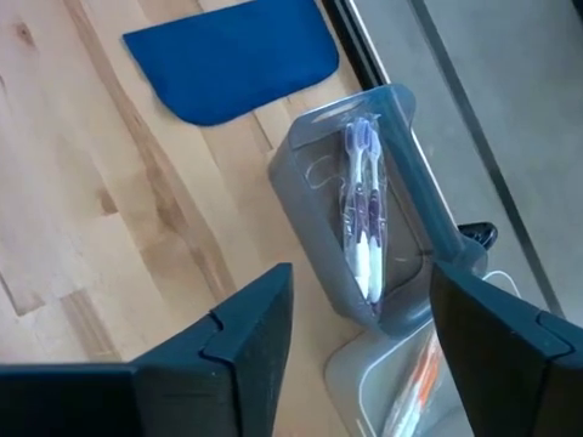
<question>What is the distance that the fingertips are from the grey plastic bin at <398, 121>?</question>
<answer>approx. 11.6 inches</answer>
